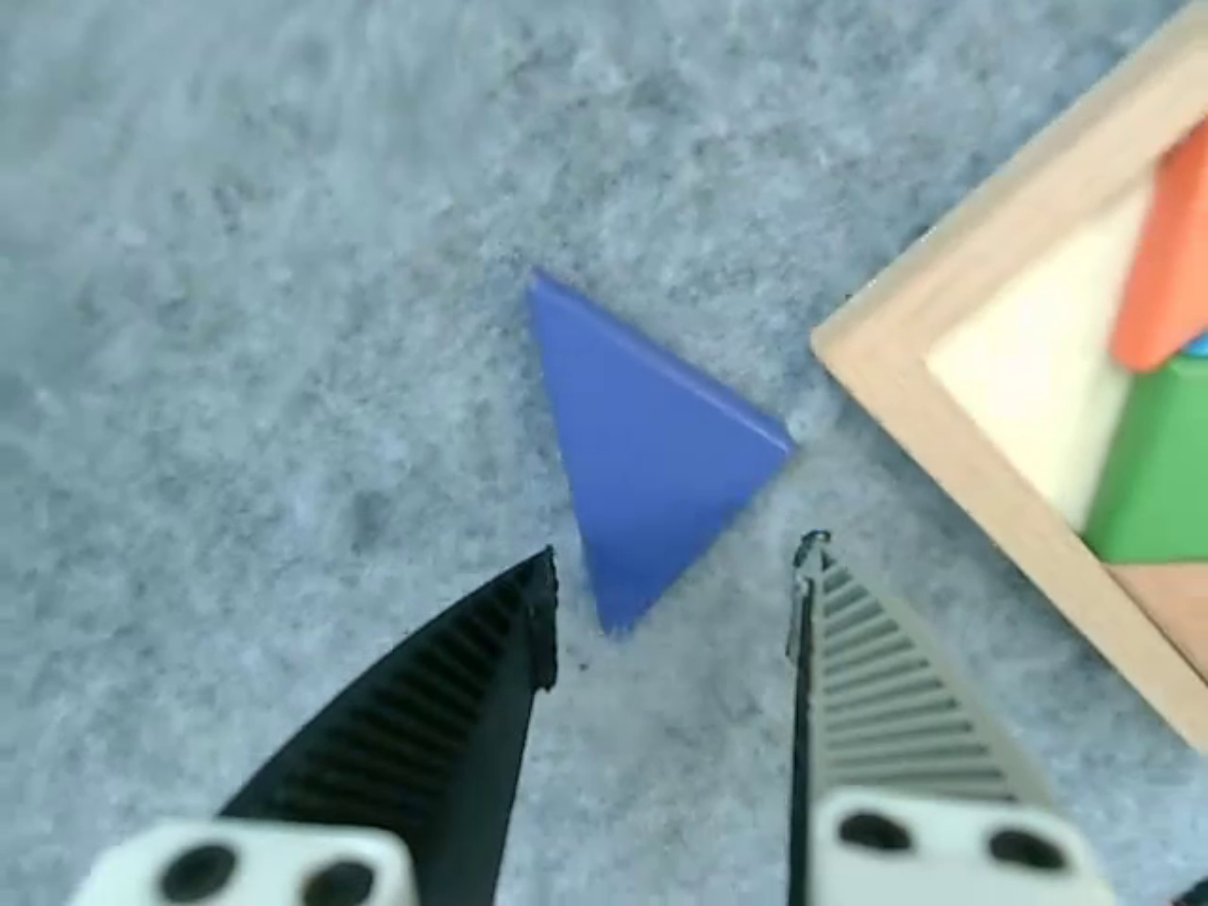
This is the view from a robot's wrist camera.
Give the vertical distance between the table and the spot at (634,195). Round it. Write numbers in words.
Zero centimetres.
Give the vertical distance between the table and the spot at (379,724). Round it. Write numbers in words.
Five centimetres.
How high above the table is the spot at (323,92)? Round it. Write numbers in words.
Zero centimetres.
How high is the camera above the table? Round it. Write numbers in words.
Twelve centimetres.
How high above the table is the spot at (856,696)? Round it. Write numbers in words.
Five centimetres.
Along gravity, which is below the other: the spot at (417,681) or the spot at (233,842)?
The spot at (417,681).
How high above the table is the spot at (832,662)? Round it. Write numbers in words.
Four centimetres.
